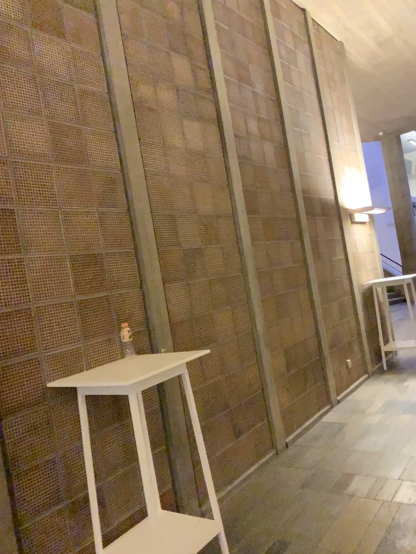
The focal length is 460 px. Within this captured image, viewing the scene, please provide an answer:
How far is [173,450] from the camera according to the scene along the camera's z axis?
9.56ft

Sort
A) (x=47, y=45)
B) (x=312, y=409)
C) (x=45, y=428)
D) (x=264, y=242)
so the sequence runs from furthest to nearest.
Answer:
(x=312, y=409) → (x=264, y=242) → (x=47, y=45) → (x=45, y=428)

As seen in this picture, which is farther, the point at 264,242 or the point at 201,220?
the point at 264,242

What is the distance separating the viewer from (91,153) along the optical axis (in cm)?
280

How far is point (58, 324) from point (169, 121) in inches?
71.5

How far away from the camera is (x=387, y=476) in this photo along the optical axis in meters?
3.21

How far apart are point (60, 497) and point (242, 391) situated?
68.0 inches

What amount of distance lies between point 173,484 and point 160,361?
98 cm

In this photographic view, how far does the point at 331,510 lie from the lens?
2.87m

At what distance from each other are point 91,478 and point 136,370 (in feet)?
1.97

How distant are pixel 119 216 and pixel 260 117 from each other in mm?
2350

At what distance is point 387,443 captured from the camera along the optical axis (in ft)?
12.3

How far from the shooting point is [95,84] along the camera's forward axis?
9.51 ft

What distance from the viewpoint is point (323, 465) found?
3531 mm

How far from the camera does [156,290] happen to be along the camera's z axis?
3.06 metres

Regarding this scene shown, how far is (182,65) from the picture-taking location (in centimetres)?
368

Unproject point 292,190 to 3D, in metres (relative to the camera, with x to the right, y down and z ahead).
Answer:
(0.92, -0.87, 5.00)

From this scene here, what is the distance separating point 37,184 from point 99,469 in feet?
5.22

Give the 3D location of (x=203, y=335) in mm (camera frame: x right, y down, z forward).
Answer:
(-25, 478, 3422)

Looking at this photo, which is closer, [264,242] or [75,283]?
[75,283]

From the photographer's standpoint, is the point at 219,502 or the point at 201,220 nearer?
the point at 219,502

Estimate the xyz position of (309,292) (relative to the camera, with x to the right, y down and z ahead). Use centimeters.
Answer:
(109, 23, 491)

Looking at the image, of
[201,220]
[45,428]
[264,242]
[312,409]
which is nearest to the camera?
[45,428]
